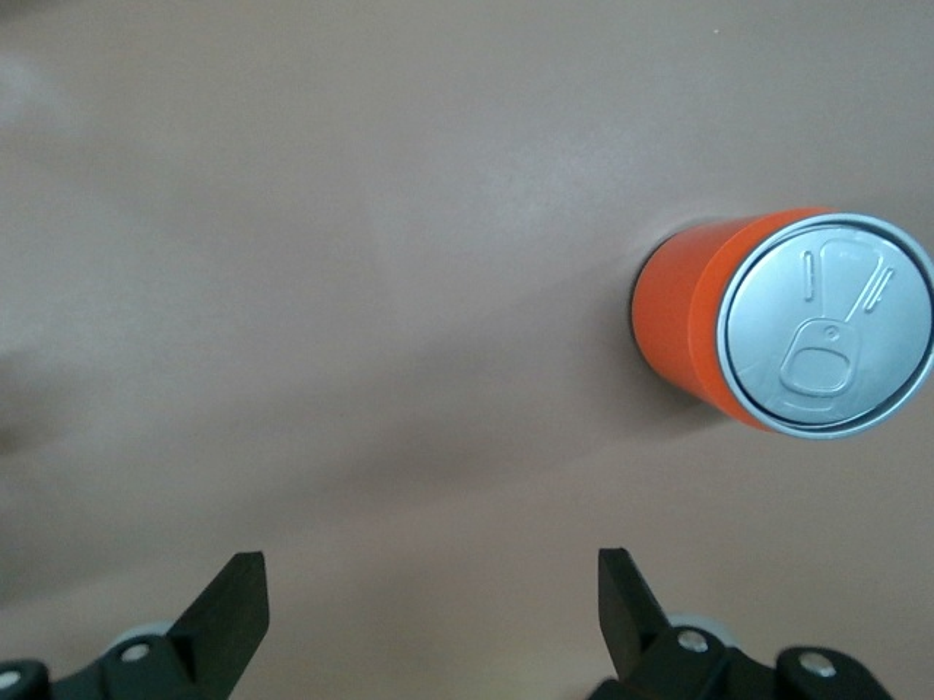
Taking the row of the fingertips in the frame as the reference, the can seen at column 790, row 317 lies above it.
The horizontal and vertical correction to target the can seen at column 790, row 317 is 24.5 centimetres right and 5.7 centimetres up.
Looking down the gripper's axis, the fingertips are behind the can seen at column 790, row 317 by 25.0 centimetres.
